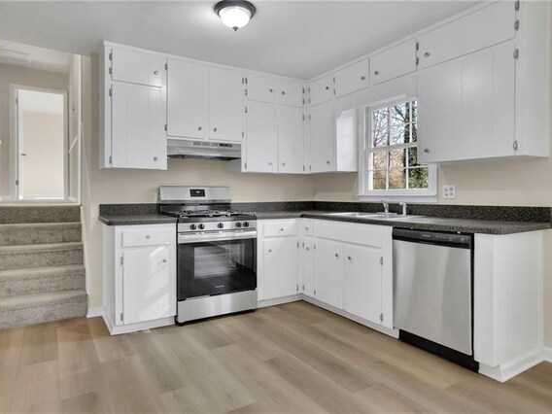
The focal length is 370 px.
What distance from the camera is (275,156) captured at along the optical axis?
4238 millimetres

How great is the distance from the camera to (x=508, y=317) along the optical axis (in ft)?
7.76

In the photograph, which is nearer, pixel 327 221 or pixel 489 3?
pixel 489 3

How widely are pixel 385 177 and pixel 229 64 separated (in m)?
2.01

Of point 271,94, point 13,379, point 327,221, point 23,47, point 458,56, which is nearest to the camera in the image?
point 13,379

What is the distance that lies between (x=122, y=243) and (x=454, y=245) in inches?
99.1

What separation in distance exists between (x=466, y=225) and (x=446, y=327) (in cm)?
71

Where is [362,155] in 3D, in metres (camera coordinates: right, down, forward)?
(0.95, -0.56, 4.03)

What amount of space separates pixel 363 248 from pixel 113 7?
2687mm

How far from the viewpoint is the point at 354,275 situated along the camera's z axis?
324cm

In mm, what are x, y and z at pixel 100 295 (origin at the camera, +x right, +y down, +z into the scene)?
(-1719, 871, 3589)

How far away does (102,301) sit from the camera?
11.8 feet

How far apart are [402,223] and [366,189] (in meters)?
1.28

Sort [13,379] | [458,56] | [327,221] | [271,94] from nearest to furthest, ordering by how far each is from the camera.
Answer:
1. [13,379]
2. [458,56]
3. [327,221]
4. [271,94]

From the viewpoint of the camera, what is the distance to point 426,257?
261 centimetres

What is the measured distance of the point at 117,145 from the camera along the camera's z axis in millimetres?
3335

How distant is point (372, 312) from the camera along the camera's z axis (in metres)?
3.07

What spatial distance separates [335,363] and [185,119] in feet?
8.56

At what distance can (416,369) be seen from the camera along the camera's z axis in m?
2.42

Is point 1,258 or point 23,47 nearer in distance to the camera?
point 1,258

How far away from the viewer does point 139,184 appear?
3765mm

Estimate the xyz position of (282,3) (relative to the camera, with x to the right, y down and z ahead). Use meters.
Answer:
(0.04, -1.45, 2.62)

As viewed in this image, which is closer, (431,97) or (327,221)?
(431,97)
